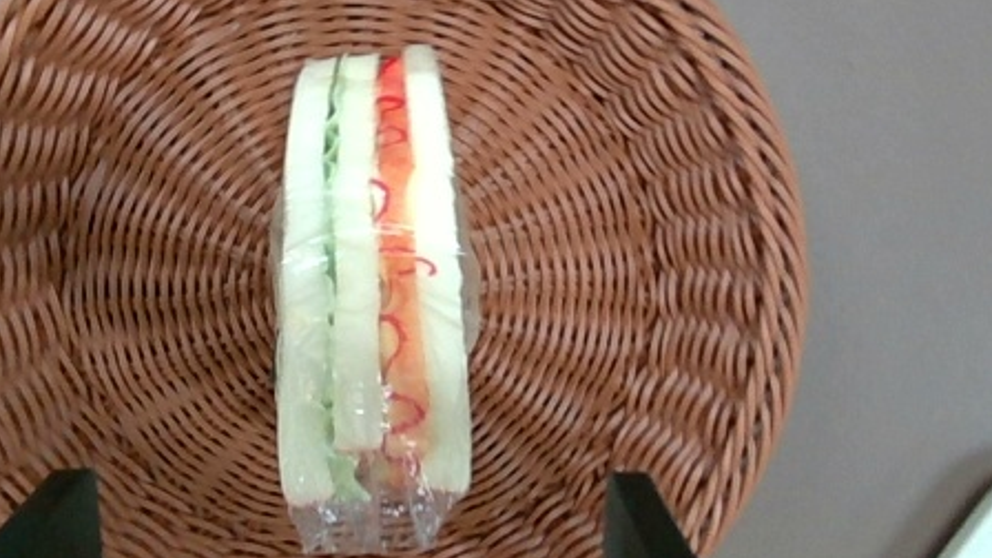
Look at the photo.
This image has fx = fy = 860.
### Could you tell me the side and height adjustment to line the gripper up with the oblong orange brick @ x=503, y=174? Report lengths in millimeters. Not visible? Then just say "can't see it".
can't see it

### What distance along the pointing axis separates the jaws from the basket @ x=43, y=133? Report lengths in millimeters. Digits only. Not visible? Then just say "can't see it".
138

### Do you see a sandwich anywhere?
Yes.

